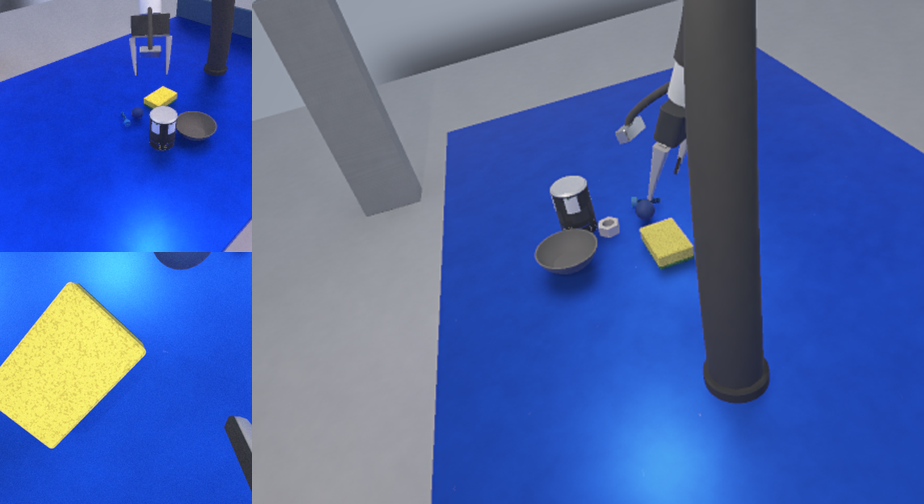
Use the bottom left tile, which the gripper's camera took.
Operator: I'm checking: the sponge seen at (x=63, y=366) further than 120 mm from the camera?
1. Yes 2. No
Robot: 1.
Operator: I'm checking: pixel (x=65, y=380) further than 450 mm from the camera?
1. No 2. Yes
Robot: 1.
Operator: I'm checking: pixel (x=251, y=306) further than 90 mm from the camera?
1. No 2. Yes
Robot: 2.
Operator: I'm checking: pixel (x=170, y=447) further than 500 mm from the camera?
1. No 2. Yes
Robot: 1.
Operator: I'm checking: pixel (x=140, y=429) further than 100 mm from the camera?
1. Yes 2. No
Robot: 1.
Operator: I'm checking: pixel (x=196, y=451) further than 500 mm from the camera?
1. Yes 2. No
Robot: 2.
